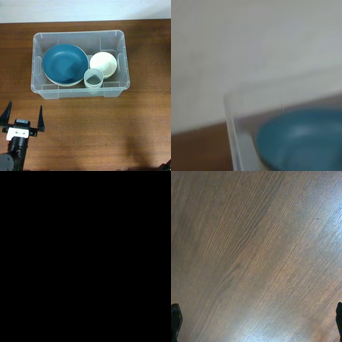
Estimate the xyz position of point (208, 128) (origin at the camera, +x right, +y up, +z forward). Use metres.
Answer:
(-0.117, -0.104, 0.639)

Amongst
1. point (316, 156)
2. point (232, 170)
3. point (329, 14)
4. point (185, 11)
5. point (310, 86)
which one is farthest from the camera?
point (310, 86)

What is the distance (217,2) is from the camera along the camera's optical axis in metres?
0.571

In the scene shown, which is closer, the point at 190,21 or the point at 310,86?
the point at 190,21

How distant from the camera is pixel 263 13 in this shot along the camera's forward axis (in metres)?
0.592

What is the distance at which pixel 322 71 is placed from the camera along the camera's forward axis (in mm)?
658

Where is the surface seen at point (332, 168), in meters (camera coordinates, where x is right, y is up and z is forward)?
(0.109, -0.120, 0.382)

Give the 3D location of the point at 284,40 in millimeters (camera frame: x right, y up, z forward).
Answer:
(66, 108, 619)

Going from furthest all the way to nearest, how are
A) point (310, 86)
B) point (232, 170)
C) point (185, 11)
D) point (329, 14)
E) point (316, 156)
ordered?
1. point (310, 86)
2. point (329, 14)
3. point (185, 11)
4. point (232, 170)
5. point (316, 156)

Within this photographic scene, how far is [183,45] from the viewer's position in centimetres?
58.9

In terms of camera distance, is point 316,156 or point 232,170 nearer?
point 316,156

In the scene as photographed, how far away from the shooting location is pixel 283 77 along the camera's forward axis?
2.126 feet

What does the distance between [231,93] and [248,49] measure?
11.7 centimetres

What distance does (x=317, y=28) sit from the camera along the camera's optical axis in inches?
24.48

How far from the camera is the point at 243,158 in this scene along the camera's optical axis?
291 mm

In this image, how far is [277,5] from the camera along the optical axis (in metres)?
0.591

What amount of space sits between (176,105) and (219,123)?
11.5 centimetres

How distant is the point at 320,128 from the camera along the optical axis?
1.499ft

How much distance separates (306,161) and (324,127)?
0.081 meters

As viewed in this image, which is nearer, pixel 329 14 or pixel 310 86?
pixel 329 14

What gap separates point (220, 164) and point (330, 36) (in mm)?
393

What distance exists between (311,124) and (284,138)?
0.057m

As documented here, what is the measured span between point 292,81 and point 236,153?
40.0 centimetres
